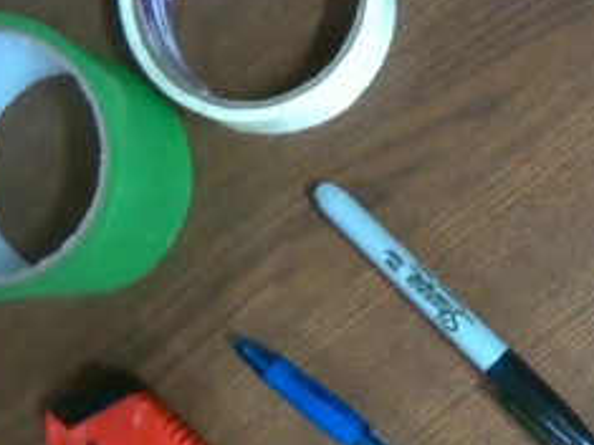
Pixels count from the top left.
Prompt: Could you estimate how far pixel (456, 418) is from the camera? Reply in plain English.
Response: I'd say 28.1 centimetres.

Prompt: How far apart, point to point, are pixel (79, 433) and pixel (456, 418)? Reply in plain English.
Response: Somewhere around 13.3 centimetres.

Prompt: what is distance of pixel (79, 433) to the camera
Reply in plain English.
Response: Its depth is about 30.9 centimetres.

